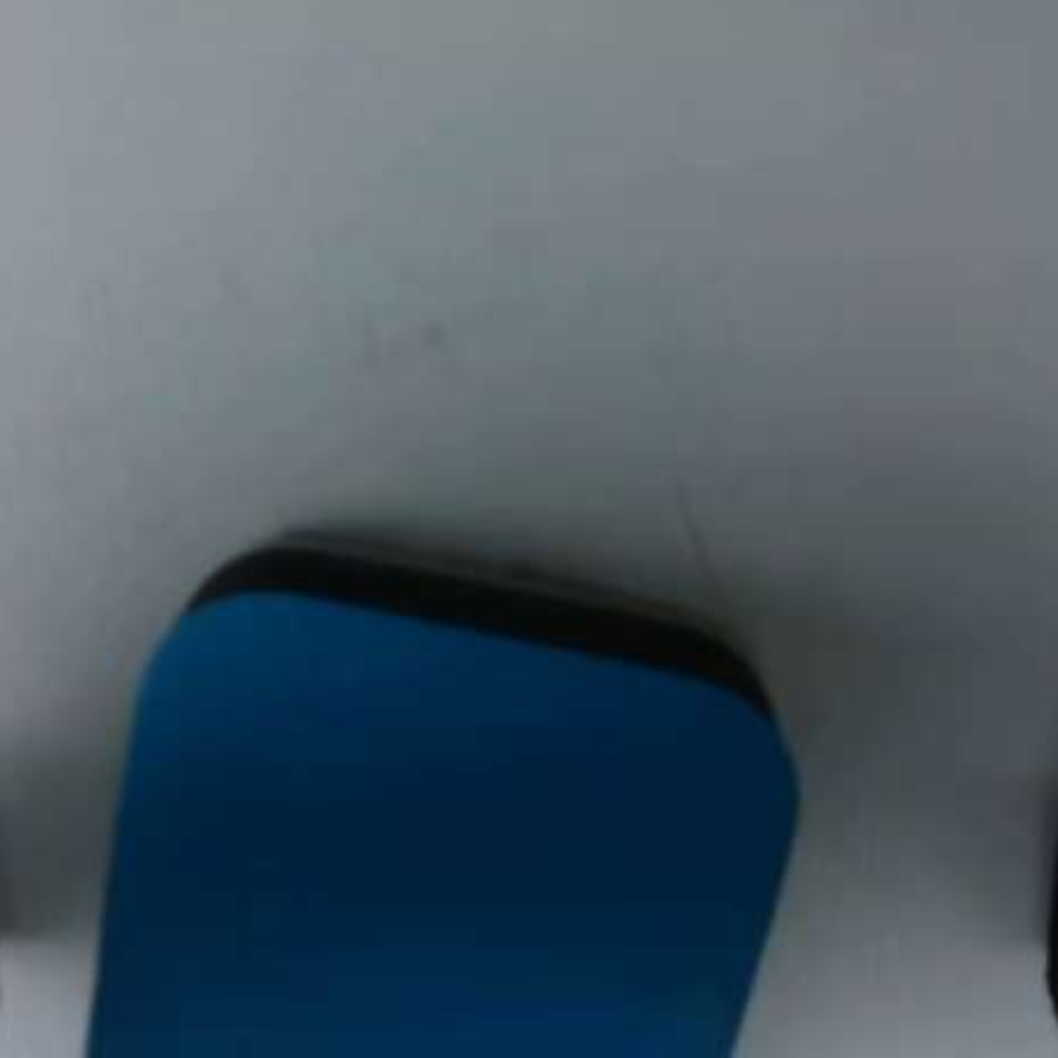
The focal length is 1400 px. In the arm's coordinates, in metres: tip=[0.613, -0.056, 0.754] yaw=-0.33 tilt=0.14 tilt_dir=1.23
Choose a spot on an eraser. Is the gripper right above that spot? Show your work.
Eraser: at (455, 828)
Going straight down, the gripper lands at: (509, 860)
Offset right in the image ≈ -0.005 m
Offset up in the image ≈ 0.006 m
Image right, in the arm's axes = (cos(yaw), sin(yaw)) = (cos(-0.33), sin(-0.33)) = (0.946, -0.324)
Image up, in the arm's axes = (-sin(yaw), cos(yaw)) = (0.324, 0.946)
Move = offset right × image right + offset up × image up = -0.005 × (0.946, -0.324) + 0.006 × (0.324, 0.946) = (-0.003, 0.007) m
New position = tip + move = (0.613, -0.056) + (-0.003, 0.007) = (0.610, -0.049) m
Distance to move = √((-0.003)² + 0.007²) = 0.008 m
Lined up (within 0.02 m)? 0.008 < 0.02, so yes
